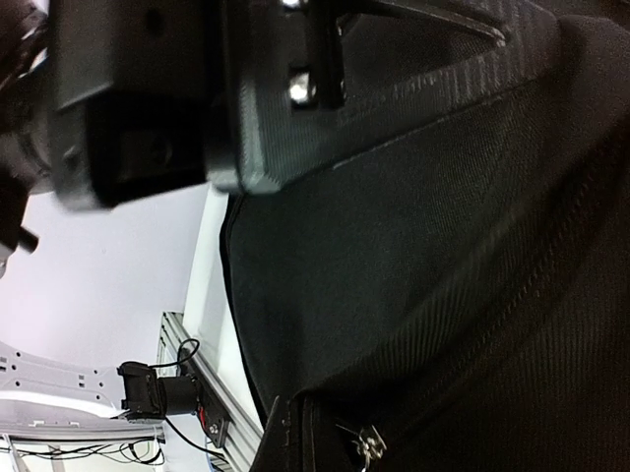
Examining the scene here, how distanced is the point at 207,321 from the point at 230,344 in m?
0.092

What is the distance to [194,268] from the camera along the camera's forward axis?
593 mm

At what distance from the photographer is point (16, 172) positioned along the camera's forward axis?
0.100m

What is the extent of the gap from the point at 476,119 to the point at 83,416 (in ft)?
2.681

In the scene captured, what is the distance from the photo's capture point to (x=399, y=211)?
5.34 inches

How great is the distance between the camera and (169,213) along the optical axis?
57.2cm

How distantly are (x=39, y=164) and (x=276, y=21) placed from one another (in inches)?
3.83

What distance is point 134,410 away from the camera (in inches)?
14.87

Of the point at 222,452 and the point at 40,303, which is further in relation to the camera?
the point at 40,303

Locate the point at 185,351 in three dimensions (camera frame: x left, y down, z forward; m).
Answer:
(0.215, 0.202, 0.548)

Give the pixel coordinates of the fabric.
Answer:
(413, 256)

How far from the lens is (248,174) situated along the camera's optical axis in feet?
0.226

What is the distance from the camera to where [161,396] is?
1.419 feet

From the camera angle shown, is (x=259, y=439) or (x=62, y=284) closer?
(x=259, y=439)

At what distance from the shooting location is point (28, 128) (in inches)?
3.34

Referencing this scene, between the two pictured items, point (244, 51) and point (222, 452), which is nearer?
point (244, 51)

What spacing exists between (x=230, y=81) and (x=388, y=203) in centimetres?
9.4

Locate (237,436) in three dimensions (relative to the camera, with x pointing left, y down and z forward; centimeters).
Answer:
(9.4, 26.8, 39.6)
